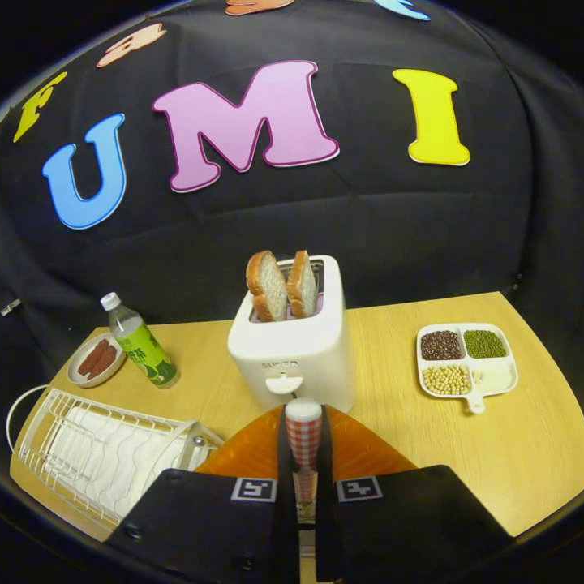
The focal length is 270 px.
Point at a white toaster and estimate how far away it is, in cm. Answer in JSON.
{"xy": [291, 354], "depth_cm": 23.7}
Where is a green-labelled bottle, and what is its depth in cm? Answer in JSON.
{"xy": [133, 335], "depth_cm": 33.8}
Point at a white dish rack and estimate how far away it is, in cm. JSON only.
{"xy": [115, 455], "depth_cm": 26.3}
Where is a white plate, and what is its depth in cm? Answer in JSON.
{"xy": [497, 367], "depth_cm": 30.5}
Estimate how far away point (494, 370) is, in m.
0.30
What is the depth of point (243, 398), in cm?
37.1
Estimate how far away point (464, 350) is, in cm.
34.6
